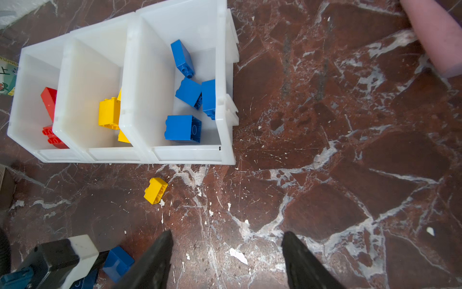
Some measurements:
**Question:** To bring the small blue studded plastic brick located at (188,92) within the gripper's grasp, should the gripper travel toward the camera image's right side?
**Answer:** no

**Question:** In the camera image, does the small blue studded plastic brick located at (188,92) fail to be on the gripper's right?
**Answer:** yes

